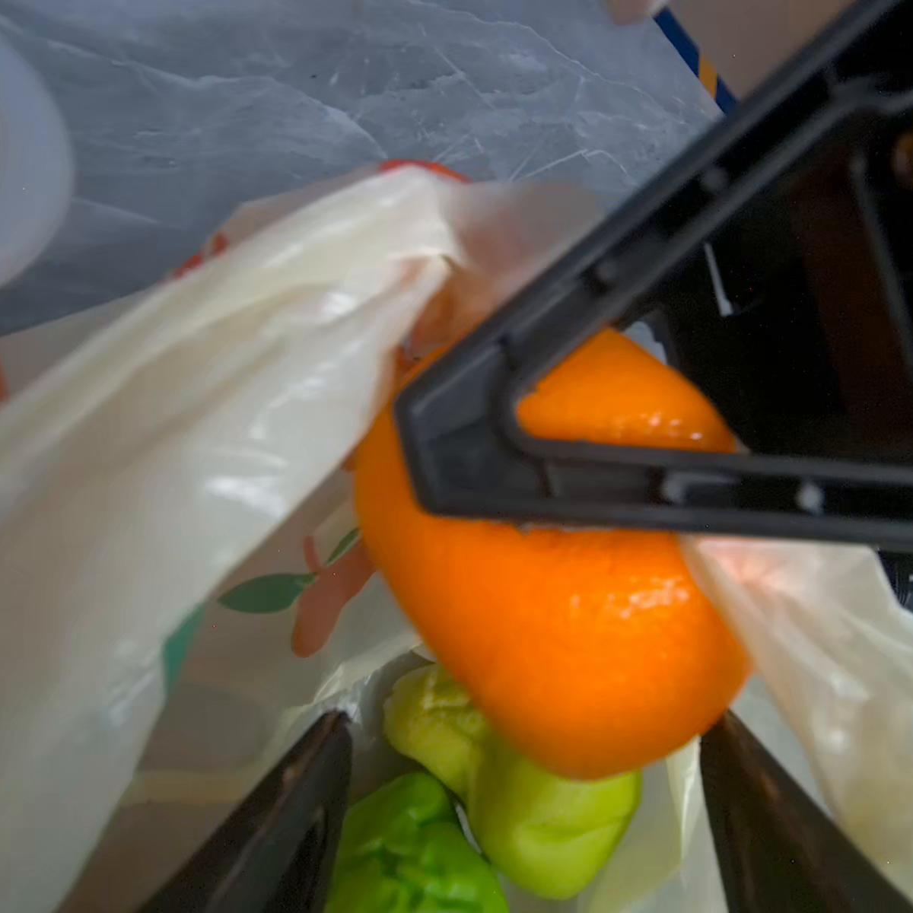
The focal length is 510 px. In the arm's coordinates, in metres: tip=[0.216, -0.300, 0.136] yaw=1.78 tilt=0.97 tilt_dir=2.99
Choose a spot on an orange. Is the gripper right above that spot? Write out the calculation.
Orange: pixel (583, 641)
Going straight down, the gripper lands at: (524, 744)
Error right in the image ~ -0.010 m (measured in the arm's xy plane; from this camera angle, the point appears right of the landing spot)
Error up in the image ~ 0.013 m
Image right, in the arm's axes = (cos(yaw), sin(yaw)) = (cos(1.78), sin(1.78)) = (-0.208, 0.978)
Image up, in the arm's axes = (-sin(yaw), cos(yaw)) = (-0.978, -0.208)
Move = error right * image right + error up * image up = -0.010 * (-0.208, 0.978) + 0.013 * (-0.978, -0.208) = (-0.011, -0.012) m
New position = tip + move = (0.216, -0.300) + (-0.011, -0.012) = (0.205, -0.312) m
Distance to move = sqrt((-0.011)**2 + (-0.012)**2) = 0.016 m
Lined up (within 0.02 m)? 0.016 < 0.02, so yes
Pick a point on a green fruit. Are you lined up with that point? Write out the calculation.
Green fruit: pixel (548, 825)
Going straight down, the gripper lands at: (524, 744)
Error right in the image ~ 0.037 m
Error up in the image ~ -0.024 m
Image right, in the arm's axes = (cos(yaw), sin(yaw)) = (cos(1.78), sin(1.78)) = (-0.208, 0.978)
Image up, in the arm's axes = (-sin(yaw), cos(yaw)) = (-0.978, -0.208)
Move = error right * image right + error up * image up = 0.037 * (-0.208, 0.978) + (-0.024) * (-0.978, -0.208) = (0.016, 0.041) m
New position = tip + move = (0.216, -0.300) + (0.016, 0.041) = (0.232, -0.259) m
Distance to move = sqrt(0.016**2 + 0.041**2) = 0.044 m
Lined up (within 0.02 m)? 0.044 >= 0.02, so no
